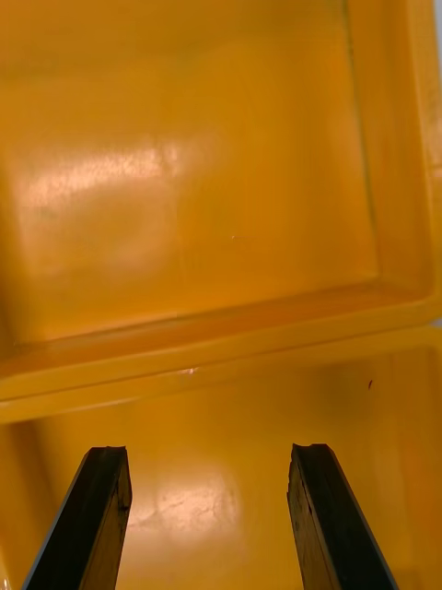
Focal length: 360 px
- Which is nearer to us in this shot, the point at (408, 35) or the point at (261, 266)?
- the point at (408, 35)
- is the point at (234, 471) further away than 8 inches from cam
Answer yes or no.
- yes
- distance camera the point at (413, 407)
Report lengths in inches.
- about 10.7 inches
- I want to know how far the point at (17, 528) is from the camera. Report lengths in inches.
- about 10.7 inches
- For the point at (110, 388) and the point at (318, 266), whose distance to the camera is larger?
- the point at (318, 266)
